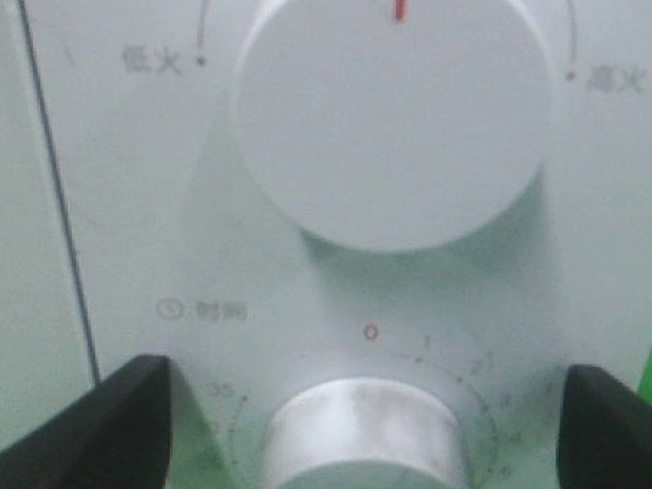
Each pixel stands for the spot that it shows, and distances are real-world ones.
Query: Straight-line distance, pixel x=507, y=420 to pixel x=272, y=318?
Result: About 1.8 inches.
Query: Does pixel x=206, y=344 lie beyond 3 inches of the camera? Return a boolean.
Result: True
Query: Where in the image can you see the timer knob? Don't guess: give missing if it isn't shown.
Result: x=372, y=472
